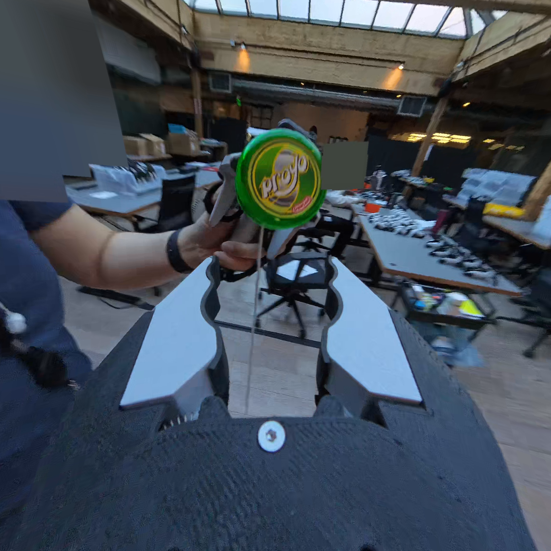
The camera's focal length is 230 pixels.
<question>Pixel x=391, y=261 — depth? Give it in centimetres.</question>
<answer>148.3cm</answer>
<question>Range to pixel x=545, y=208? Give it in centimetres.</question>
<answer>255.3cm</answer>
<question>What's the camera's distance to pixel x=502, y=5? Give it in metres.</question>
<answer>2.543m</answer>
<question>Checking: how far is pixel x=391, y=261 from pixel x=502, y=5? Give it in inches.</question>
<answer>139.0in</answer>
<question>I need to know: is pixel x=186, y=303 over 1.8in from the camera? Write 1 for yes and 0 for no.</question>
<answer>1</answer>
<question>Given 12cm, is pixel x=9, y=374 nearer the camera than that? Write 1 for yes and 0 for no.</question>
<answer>0</answer>
